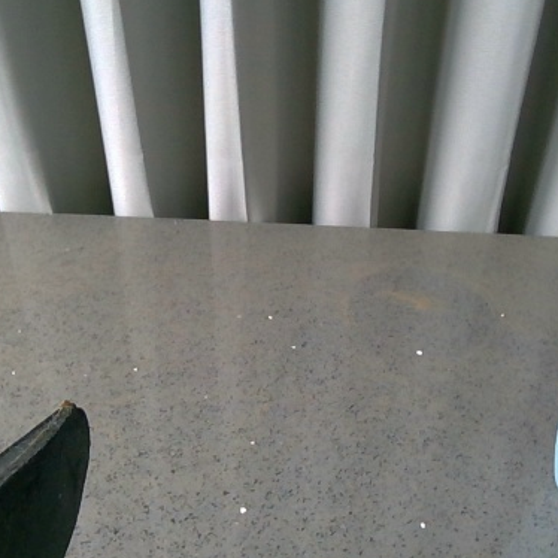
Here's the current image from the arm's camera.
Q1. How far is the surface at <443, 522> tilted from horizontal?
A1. about 0 deg

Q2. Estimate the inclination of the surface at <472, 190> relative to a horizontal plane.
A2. about 84 deg

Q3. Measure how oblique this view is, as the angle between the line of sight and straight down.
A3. about 60 deg

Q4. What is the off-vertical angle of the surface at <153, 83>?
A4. about 4 deg

